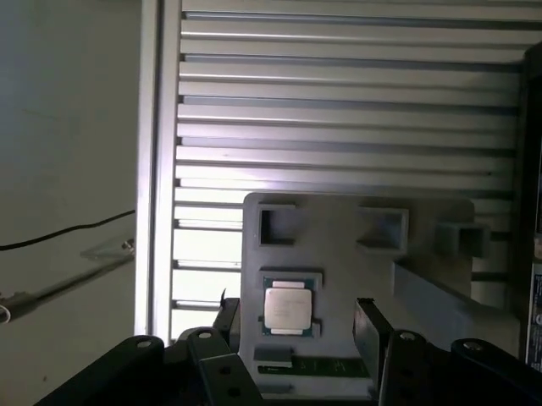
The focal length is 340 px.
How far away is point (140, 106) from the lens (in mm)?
320

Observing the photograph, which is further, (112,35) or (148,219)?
(112,35)

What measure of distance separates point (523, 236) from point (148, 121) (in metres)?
0.366

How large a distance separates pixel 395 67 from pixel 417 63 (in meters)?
0.021

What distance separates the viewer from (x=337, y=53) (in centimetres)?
31.5

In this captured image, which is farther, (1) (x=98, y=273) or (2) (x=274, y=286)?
(1) (x=98, y=273)

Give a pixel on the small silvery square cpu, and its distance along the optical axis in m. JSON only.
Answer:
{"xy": [288, 309], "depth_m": 0.303}

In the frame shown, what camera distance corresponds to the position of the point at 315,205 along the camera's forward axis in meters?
0.315

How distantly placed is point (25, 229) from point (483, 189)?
1396 millimetres

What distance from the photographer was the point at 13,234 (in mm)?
1190

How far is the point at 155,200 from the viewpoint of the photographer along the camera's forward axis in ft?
1.073

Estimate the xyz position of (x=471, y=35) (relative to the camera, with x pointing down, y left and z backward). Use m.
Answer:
(-0.161, -0.187, -0.310)

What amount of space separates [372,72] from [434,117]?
2.89 inches

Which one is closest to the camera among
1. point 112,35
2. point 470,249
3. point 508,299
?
point 470,249

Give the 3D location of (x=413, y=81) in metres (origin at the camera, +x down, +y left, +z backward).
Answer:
(-0.119, -0.134, -0.313)

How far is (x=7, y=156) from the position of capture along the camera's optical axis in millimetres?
1185

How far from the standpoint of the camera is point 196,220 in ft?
1.067

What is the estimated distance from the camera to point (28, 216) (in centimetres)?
118.8
